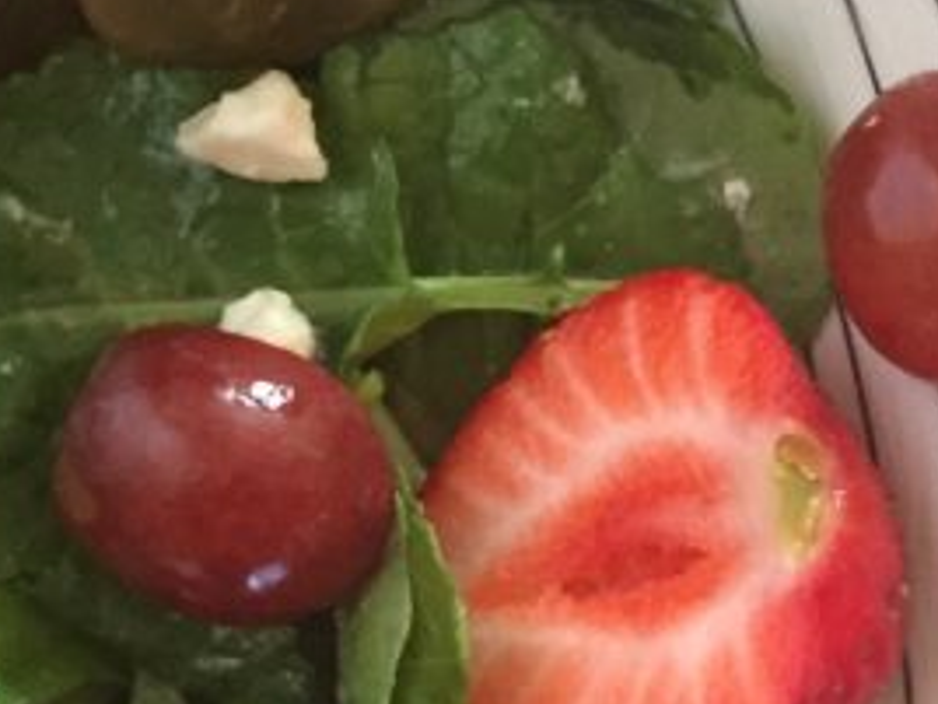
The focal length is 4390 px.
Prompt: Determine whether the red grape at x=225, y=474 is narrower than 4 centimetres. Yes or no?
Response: yes

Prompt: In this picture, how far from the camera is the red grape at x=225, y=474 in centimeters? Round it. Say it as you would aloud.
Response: thirty-one centimetres

